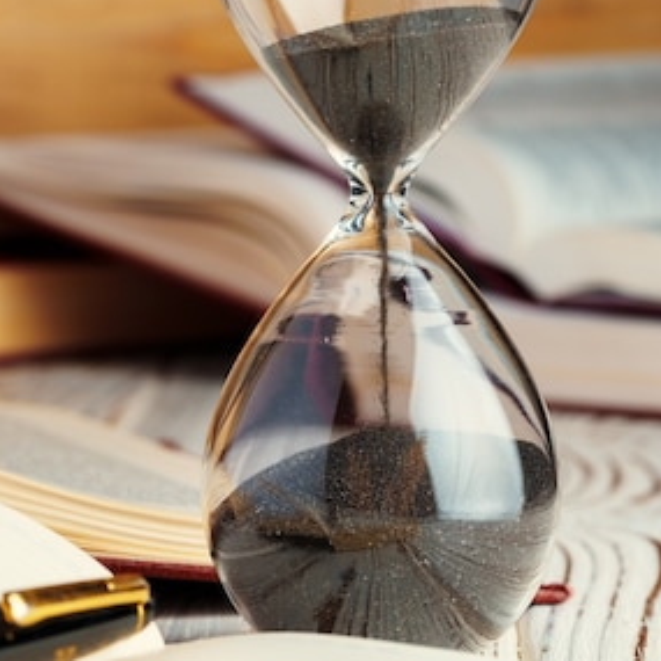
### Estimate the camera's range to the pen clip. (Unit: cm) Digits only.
53.9

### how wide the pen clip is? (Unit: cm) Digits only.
0.5

